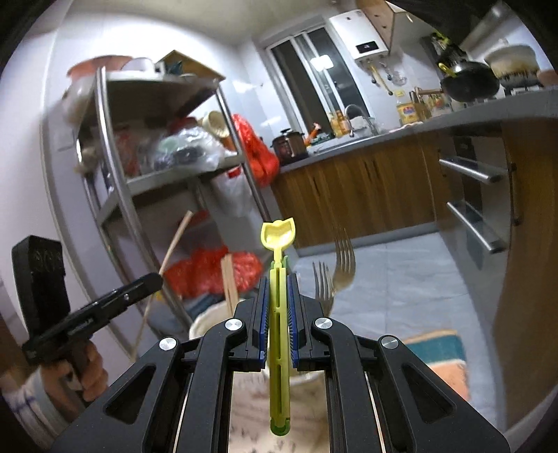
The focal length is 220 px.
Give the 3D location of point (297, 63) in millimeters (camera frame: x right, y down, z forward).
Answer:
(187, -1747, 1753)

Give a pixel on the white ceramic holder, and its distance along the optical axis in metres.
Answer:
(209, 319), 0.241 metres

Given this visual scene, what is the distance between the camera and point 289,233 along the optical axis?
15.4cm

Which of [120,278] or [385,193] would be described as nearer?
[120,278]

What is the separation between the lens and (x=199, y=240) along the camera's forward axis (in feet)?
2.861

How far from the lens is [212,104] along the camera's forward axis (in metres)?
1.238

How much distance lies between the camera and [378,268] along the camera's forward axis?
1255 millimetres

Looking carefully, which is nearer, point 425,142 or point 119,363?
point 119,363

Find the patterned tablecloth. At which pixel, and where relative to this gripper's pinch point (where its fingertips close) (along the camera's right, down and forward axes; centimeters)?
[439, 352], offset (19.5, 11.3, 4.6)

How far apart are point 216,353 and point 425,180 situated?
1568 mm

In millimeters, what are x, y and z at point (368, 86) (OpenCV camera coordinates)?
(802, -1301, 1503)

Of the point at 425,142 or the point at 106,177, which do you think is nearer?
the point at 106,177

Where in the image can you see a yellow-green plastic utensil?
(278, 237)

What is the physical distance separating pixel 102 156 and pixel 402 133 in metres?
1.558

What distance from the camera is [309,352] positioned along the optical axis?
0.068 m

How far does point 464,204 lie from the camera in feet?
2.090

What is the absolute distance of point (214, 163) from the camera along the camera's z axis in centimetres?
64.8

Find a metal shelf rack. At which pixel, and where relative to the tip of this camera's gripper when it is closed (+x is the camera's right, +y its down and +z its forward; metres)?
(115, 181), offset (-0.388, -0.151, 0.259)

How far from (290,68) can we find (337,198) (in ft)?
5.068

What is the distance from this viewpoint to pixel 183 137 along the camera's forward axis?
546 millimetres
